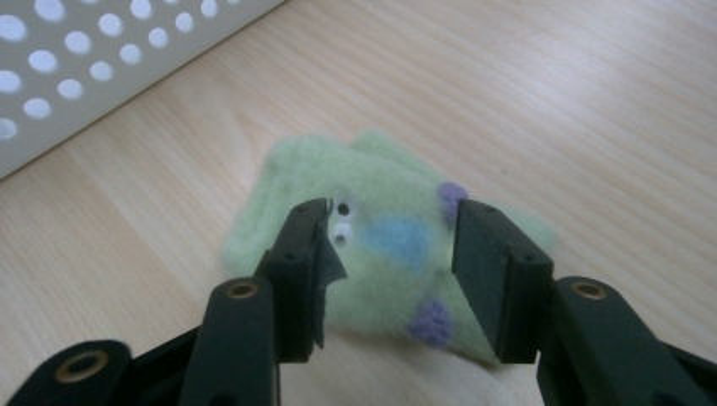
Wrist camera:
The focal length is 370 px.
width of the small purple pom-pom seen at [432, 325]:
12 millimetres
